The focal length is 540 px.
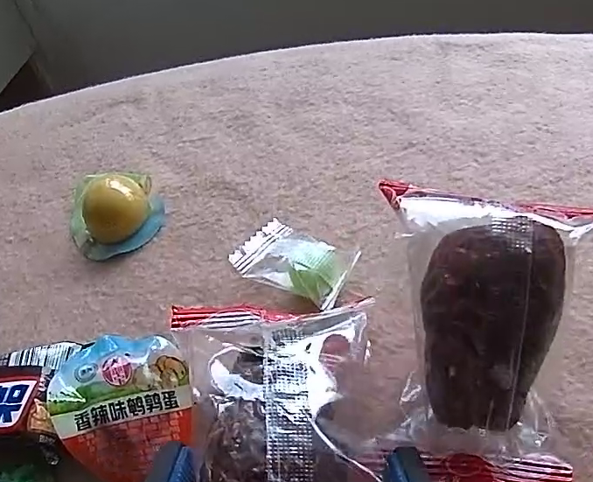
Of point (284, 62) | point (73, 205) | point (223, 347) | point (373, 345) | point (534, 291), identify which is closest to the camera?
point (534, 291)

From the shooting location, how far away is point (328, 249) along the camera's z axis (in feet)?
0.514

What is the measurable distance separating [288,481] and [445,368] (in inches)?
1.54

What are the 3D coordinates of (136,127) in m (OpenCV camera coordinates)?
(-0.075, -0.056, 0.247)

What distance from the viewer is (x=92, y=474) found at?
138 millimetres

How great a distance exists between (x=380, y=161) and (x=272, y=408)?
0.371 feet

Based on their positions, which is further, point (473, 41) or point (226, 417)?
point (473, 41)

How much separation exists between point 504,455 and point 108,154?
20.7cm

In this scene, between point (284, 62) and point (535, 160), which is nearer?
point (535, 160)

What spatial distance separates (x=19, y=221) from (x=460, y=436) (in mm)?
207

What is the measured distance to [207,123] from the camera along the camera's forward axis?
0.769ft

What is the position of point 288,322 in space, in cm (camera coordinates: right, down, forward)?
(-0.2, 1.9, 12.7)

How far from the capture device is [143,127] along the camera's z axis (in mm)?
246

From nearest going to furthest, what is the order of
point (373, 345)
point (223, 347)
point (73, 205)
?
1. point (223, 347)
2. point (373, 345)
3. point (73, 205)

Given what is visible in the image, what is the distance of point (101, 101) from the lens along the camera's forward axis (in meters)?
0.274

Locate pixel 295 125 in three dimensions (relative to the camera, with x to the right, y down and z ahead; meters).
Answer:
(0.000, -0.047, 0.218)

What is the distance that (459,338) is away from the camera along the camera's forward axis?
0.333ft

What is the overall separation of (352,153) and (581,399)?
11.8 centimetres

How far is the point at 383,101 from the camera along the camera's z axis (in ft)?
0.711

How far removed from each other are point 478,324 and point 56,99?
28.6 cm

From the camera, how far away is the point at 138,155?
231 mm

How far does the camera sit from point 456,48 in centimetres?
23.3

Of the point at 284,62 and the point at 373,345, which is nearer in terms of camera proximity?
the point at 373,345
